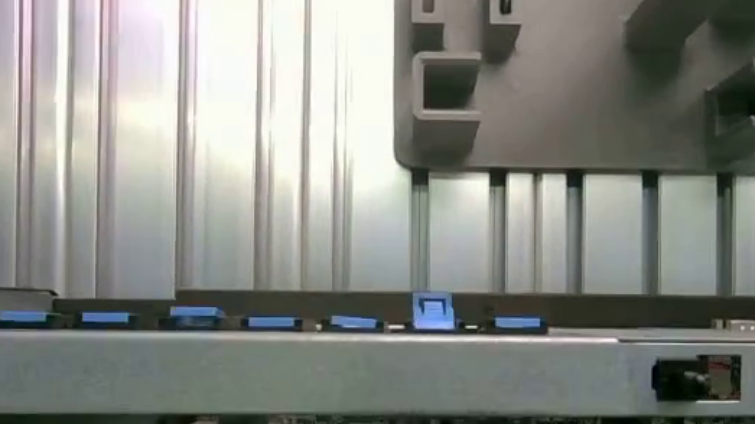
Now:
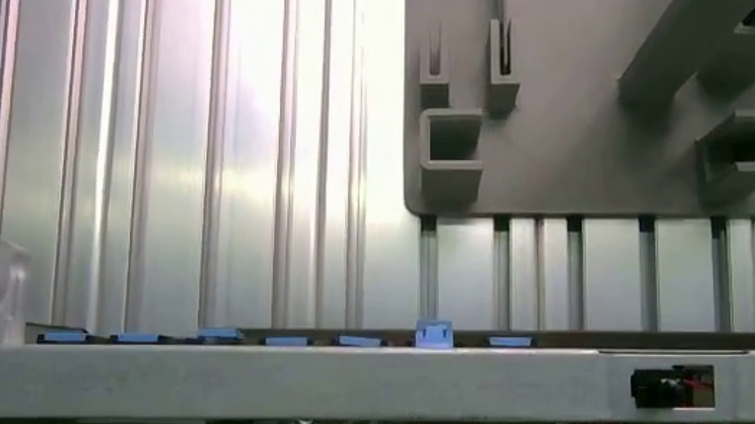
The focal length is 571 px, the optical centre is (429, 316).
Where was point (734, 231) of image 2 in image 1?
[740, 188]
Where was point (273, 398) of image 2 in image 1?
[260, 392]
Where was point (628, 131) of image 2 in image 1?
[635, 79]
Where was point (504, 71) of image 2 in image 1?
[504, 10]
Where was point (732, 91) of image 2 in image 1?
[748, 36]
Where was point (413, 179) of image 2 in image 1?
[404, 129]
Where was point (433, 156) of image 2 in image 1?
[427, 104]
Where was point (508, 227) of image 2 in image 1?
[505, 181]
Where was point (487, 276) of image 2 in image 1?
[481, 233]
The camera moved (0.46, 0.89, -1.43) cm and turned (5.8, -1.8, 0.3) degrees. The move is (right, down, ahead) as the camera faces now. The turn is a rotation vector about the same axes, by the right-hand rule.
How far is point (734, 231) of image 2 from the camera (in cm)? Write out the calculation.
Same point in image 1: (740, 188)
Lens distortion: small
Corrected for the turn = (740, 188) rotated by (-5.8, 1.8, -0.3) degrees = (757, 244)
Parallax in x = 757 - 734 = 23 px
Pixels from centre = 757 - 429 = 328 px
Depth = (focal length · move right - pixels from centre · move ahead) / parallax = (571 · 0.46 - 328 · (-1.43)) / 23 = (262.66 - (-469.04)) / 23 = 731.7 / 23 = 31.8 cm
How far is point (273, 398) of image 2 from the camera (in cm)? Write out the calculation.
Same point in image 1: (260, 392)
Lens distortion: small
Corrected for the turn = (260, 392) rotated by (-5.8, 1.8, -0.3) degrees = (277, 452)
Parallax in y = 452 - 398 = 54 px
Pixels from centre = 452 - 316 = 136 px
Depth = (focal length · move down - pixels from centre · move ahead) / parallax = (571 · 0.89 - 136 · (-1.43)) / 54 = (508.19 - (-194.48)) / 54 = 702.67 / 54 = 13.0 cm
